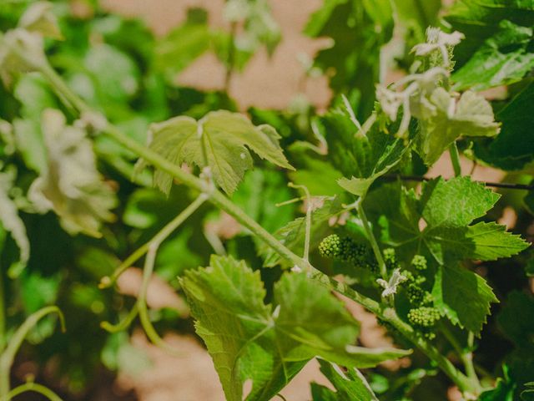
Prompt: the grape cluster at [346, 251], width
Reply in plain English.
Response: I'd put it at 0.012 m.

